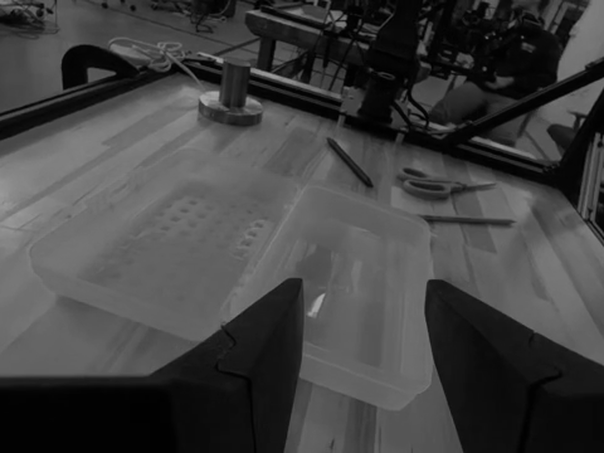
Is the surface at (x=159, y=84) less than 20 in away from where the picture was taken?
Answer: No.
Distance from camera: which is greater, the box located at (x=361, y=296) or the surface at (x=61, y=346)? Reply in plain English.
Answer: the box located at (x=361, y=296)
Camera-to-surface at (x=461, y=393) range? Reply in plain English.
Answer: Estimated at 3.2 in.
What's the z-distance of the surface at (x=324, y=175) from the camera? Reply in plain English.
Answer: Close to 21.1 in.
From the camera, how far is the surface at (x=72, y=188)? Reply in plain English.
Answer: 15.5 in, roughly.
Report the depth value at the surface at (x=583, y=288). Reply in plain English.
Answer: About 17.0 in.
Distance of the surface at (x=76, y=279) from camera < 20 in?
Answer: Yes.
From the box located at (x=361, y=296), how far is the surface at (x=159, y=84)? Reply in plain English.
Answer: Close to 20.8 in.
